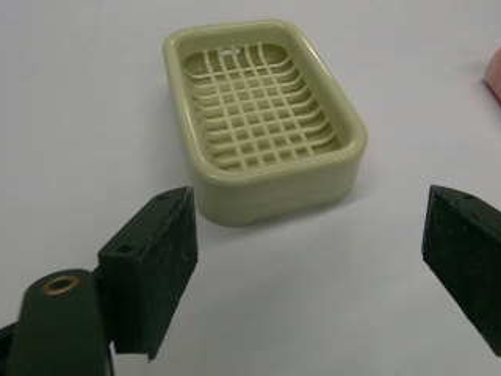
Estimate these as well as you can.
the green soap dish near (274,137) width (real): 8.4 cm
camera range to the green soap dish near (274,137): 17.7 cm
